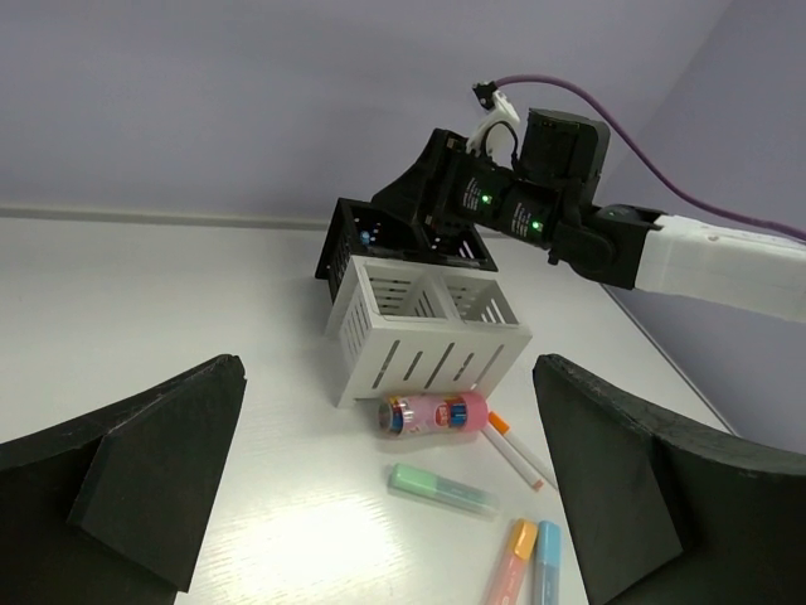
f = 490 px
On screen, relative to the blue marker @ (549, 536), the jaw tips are higher.
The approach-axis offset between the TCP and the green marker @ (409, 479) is 9.4 centimeters.
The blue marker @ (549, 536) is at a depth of 49.5 centimeters.
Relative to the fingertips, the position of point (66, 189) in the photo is higher.
